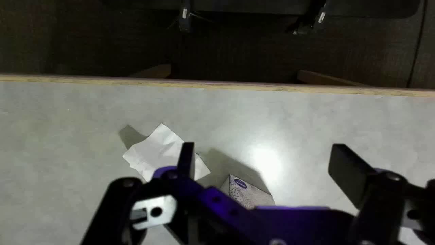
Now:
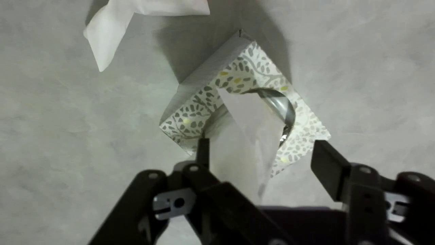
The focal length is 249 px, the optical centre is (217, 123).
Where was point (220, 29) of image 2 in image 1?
[218, 176]
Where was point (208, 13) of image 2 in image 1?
[209, 172]
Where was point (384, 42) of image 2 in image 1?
[312, 156]
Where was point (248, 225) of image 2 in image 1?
on the gripper
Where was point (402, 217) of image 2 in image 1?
on the gripper
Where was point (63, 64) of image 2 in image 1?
hidden
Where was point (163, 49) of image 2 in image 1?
hidden
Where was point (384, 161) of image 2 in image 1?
hidden
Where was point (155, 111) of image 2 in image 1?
hidden
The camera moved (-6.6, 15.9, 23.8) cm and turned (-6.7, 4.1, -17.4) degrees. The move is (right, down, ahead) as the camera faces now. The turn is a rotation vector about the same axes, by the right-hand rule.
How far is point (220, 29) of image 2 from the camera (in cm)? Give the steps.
Match in image 1: (218, 176)
Lens distortion: small
Without the rotation = (218, 176) rotated by (6.7, -4.1, 17.4) degrees = (189, 142)
Parallax in y = 142 - 29 = 113 px
Pixels from centre = 142 - 123 = 19 px
Depth = (focal length * move down - pixels from centre * move ahead) / parallax = (249 * 15.9 - 19 * 23.8) / 113 = (3959.1 - 452.2) / 113 = 3506.9 / 113 = 31.0 cm
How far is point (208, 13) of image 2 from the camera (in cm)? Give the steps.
Match in image 1: (209, 172)
Lens distortion: small
Without the rotation = (209, 172) rotated by (6.7, -4.1, 17.4) degrees = (182, 136)
Parallax in y = 136 - 13 = 123 px
Pixels from centre = 136 - 123 = 13 px
Depth = (focal length * move down - pixels from centre * move ahead) / parallax = (249 * 15.9 - 13 * 23.8) / 123 = (3959.1 - 309.4) / 123 = 3649.7 / 123 = 29.7 cm
